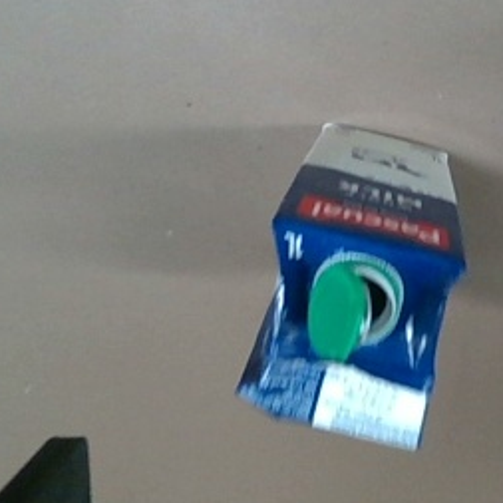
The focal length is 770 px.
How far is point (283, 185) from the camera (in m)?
0.47
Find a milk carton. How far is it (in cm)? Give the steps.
Position in the image: (360, 297)
Edge pixels: (281, 265), (445, 303)
Size in the image = √((445 − 281)² + (303 − 265)²) = 168 px
Real size ≈ 6.0 cm
Depth = focal length × real size / size in the image = 770 × 6.0 / 168 = 27.5 cm
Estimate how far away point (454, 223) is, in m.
0.32
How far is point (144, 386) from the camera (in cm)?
50.7
